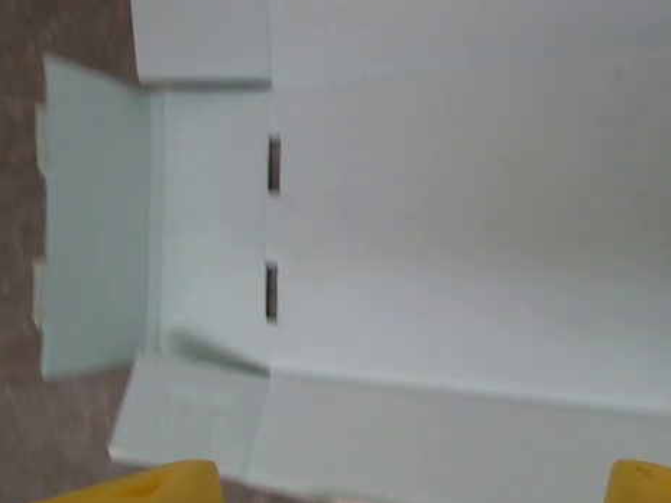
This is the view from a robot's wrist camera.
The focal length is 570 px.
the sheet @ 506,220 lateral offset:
0.029 meters right
